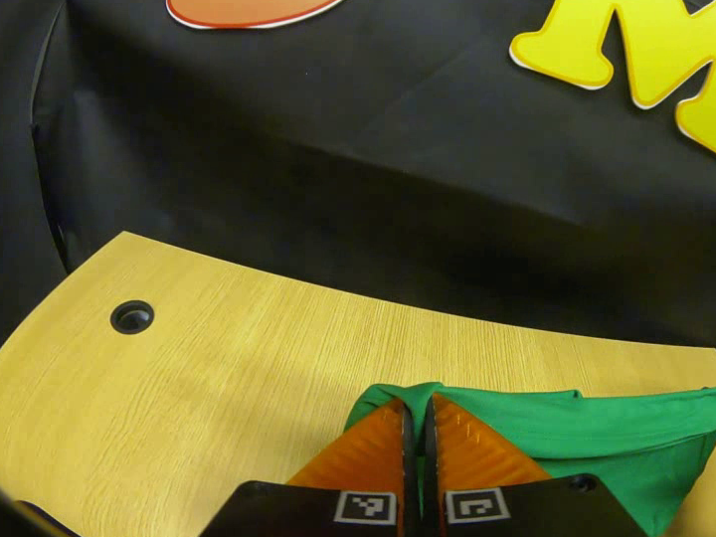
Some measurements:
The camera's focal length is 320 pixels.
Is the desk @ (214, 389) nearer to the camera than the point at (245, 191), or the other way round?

the desk @ (214, 389)

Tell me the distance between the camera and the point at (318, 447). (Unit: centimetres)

22.8 cm

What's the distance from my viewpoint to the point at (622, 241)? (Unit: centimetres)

27.0 cm

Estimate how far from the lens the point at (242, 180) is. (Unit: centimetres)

32.2 cm

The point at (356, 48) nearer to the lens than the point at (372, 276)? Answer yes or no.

yes

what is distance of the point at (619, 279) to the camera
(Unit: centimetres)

30.2 cm

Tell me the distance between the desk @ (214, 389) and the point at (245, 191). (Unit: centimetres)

23.1 cm

